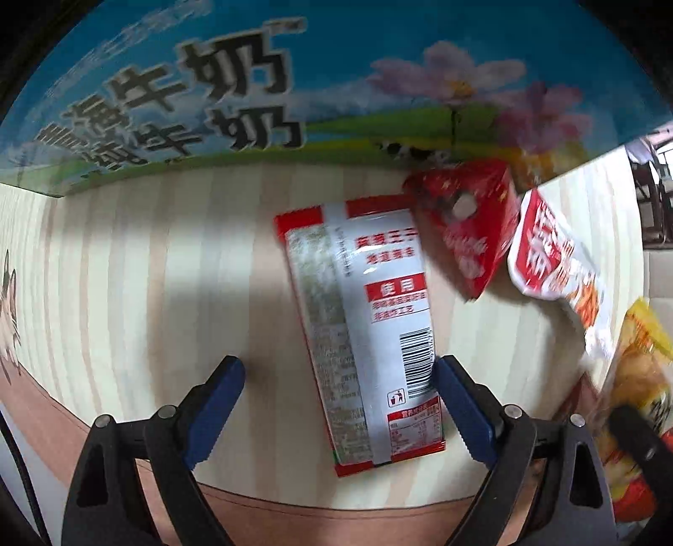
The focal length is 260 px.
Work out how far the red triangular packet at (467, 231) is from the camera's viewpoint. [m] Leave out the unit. 0.100
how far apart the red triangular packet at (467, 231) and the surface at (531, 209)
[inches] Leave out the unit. 2.0
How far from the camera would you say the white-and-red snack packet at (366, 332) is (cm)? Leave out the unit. 10.6
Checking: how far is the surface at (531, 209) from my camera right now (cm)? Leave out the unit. 10.6
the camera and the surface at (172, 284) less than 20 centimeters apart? Yes
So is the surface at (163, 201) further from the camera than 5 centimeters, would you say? Yes
